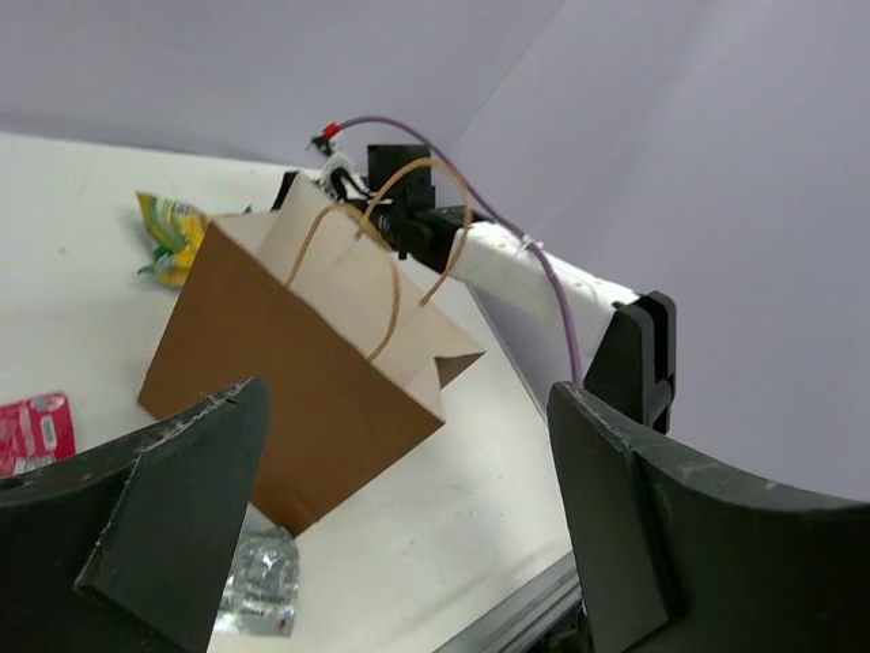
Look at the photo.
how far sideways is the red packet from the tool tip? Left: 12.8 in.
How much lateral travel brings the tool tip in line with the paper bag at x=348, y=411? Left: 2.1 in.
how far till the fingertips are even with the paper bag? About 5.0 in.
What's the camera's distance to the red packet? About 17.7 in.
